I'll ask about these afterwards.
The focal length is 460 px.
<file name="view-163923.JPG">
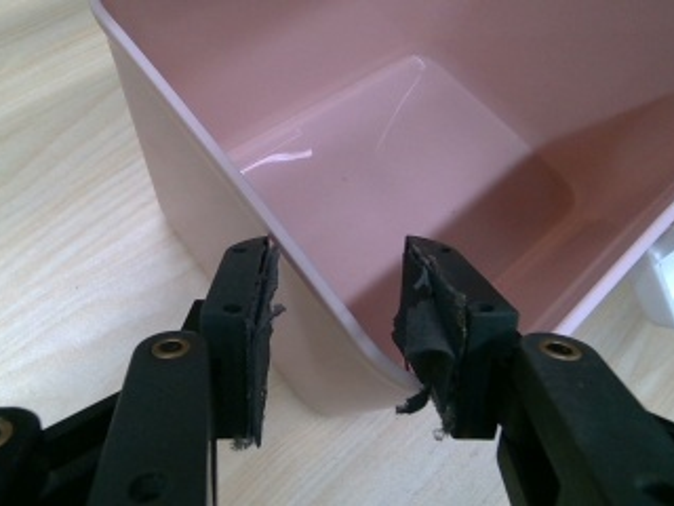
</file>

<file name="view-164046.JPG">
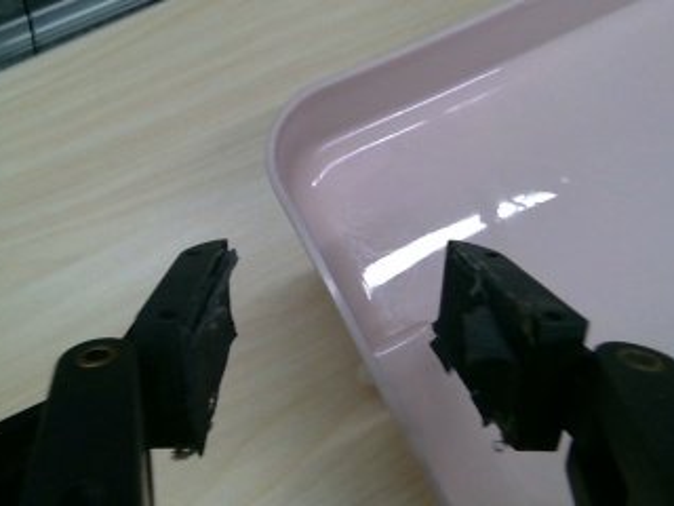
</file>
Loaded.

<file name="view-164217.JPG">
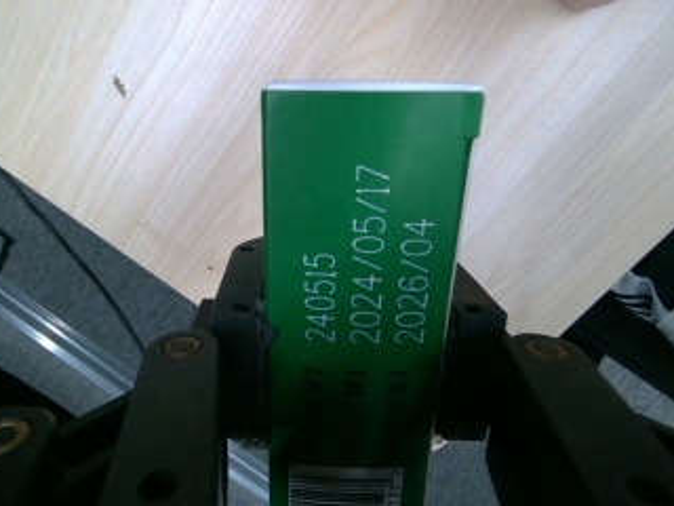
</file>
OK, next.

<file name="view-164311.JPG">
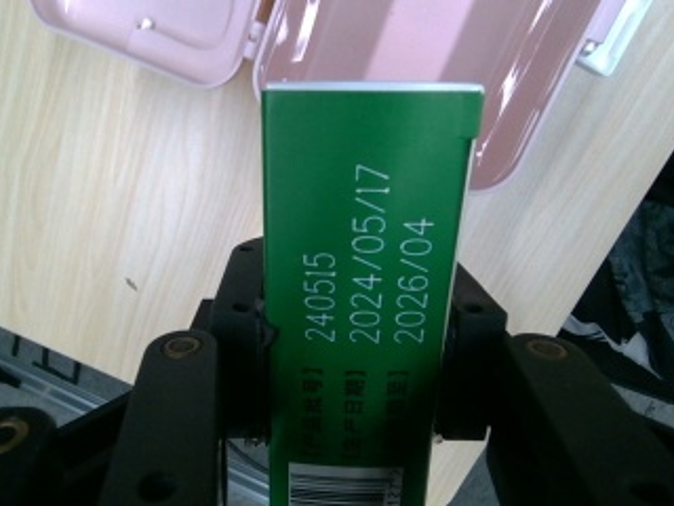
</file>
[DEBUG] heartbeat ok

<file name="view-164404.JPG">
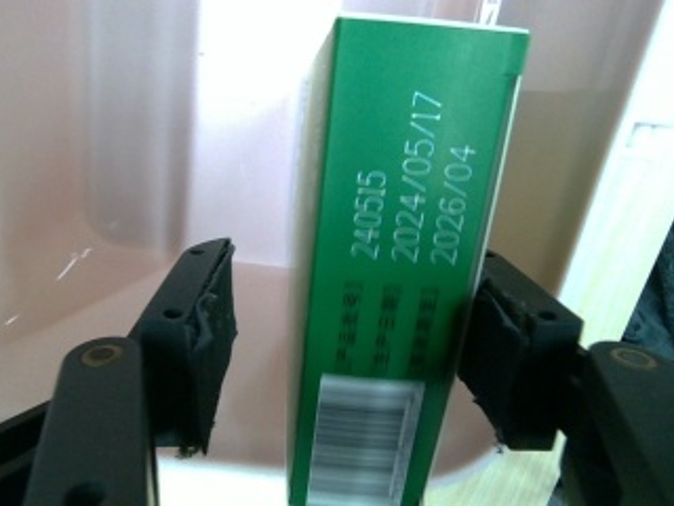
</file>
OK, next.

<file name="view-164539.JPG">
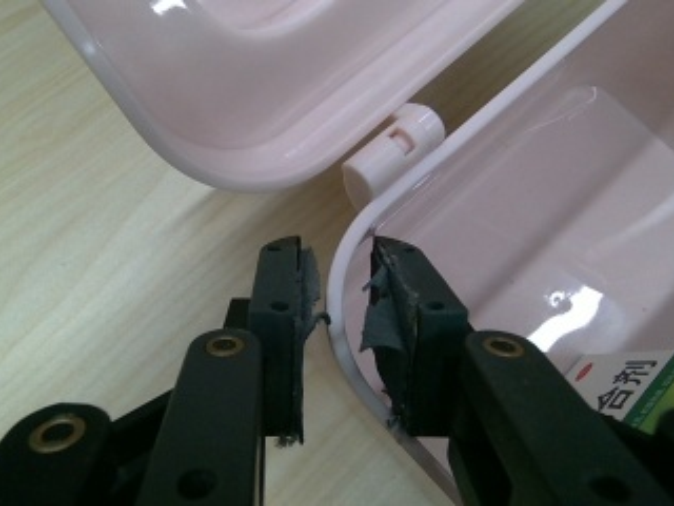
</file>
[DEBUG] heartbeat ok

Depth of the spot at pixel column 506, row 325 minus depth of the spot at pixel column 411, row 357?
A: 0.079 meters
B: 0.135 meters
B: 0.135 meters
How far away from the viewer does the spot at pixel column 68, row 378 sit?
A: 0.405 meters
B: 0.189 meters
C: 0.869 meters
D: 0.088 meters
B: 0.189 meters
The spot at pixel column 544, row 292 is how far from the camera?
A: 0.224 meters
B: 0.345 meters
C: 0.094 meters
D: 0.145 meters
A: 0.224 meters
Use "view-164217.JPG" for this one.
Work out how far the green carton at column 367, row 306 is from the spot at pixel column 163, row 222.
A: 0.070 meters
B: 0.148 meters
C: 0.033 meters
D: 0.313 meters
D: 0.313 meters
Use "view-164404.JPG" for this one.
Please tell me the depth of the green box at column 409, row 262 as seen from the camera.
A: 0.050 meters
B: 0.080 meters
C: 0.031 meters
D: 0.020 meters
B: 0.080 meters
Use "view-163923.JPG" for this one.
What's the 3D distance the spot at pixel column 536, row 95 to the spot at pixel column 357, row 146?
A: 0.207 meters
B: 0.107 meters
B: 0.107 meters
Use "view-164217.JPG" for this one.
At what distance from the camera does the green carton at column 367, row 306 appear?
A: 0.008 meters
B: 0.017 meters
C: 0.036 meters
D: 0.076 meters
D: 0.076 meters
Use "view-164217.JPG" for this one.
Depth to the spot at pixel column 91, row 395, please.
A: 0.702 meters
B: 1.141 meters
B: 1.141 meters
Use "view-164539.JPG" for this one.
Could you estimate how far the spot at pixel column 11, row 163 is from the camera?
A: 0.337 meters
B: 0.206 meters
B: 0.206 meters
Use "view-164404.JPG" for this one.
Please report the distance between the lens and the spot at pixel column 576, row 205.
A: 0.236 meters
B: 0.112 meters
A: 0.236 meters
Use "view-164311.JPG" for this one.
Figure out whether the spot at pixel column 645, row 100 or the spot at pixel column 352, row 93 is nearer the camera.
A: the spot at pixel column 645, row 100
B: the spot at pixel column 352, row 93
B: the spot at pixel column 352, row 93
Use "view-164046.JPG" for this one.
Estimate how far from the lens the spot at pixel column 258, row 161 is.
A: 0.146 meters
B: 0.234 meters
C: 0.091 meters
B: 0.234 meters
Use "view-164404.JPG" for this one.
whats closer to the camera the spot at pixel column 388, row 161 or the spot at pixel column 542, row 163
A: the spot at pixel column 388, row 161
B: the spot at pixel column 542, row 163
A: the spot at pixel column 388, row 161
